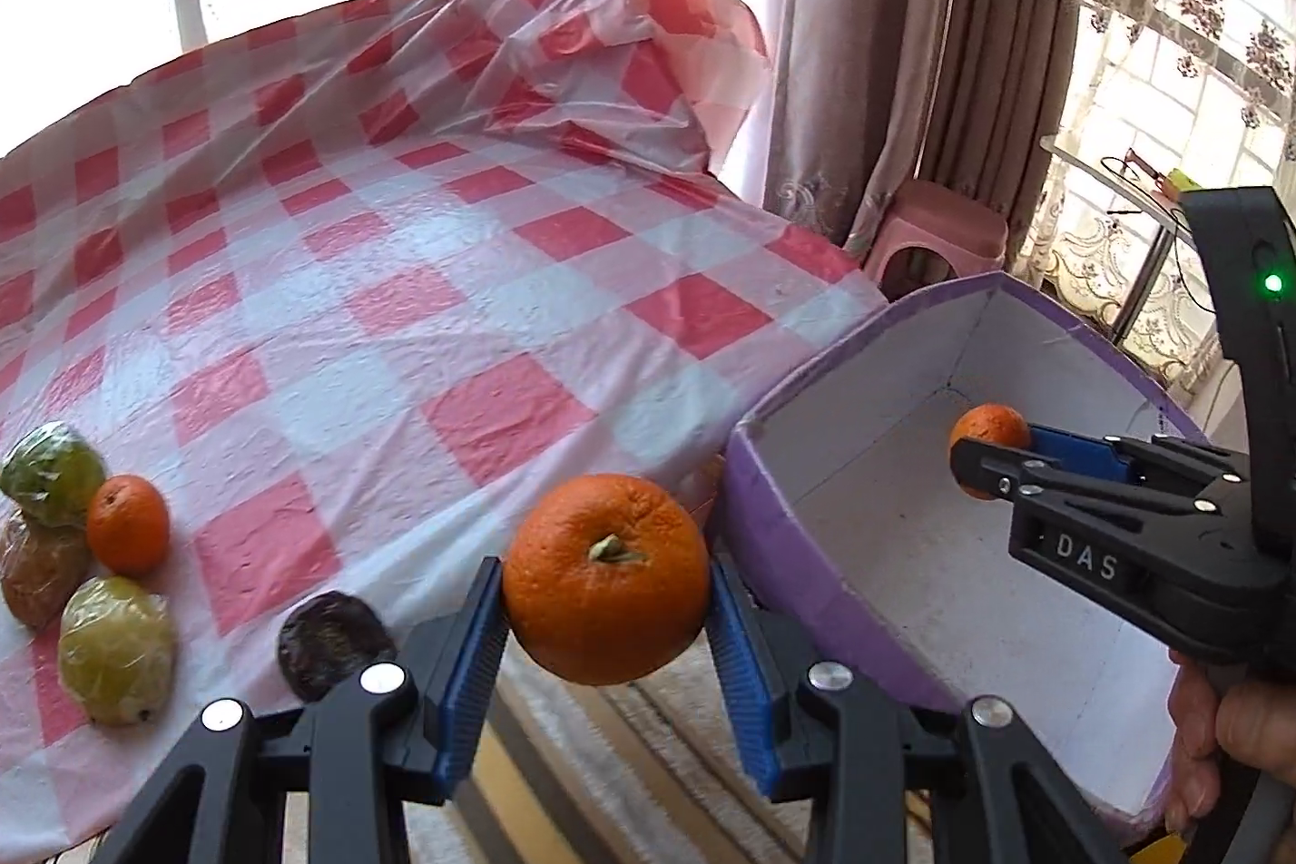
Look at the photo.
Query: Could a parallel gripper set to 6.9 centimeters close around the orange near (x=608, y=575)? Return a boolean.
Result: true
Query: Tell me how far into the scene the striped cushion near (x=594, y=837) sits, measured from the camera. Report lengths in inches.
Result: around 4.2 inches
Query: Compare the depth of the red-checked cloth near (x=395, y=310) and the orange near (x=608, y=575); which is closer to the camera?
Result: the orange
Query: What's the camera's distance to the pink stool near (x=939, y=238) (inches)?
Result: around 37.6 inches
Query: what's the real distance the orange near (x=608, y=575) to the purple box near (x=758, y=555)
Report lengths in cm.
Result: around 12.6 centimeters
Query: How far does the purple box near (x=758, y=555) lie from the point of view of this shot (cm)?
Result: around 20.8 centimeters
